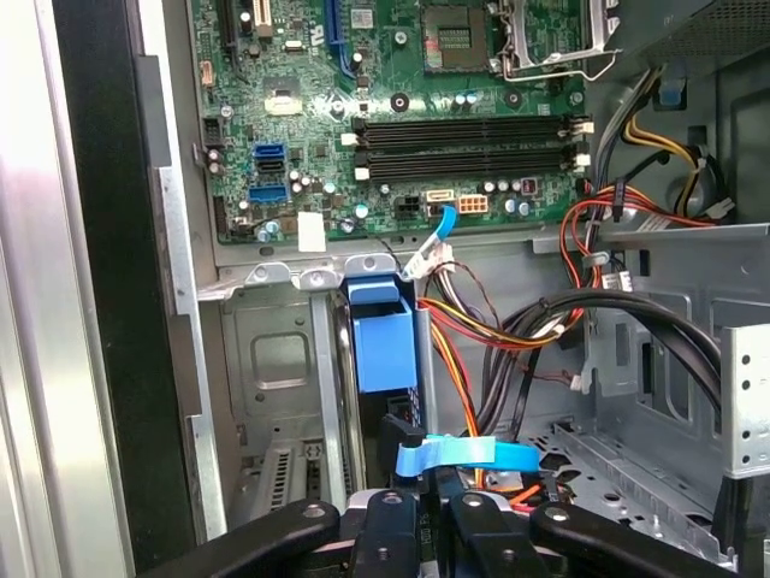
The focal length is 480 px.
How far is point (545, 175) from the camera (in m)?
0.321
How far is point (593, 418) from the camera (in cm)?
35.4
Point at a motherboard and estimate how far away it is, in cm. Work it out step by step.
Position in the image: (369, 114)
Endpoints: (202, 121), (584, 121)
Apparent size = 584 − 202 = 382 px
Actual size ≈ 24.0 cm
Distance = focal length × actual size ÷ apparent size = 480 × 24.0 ÷ 382 = 30.2 cm
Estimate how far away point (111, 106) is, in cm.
13.5
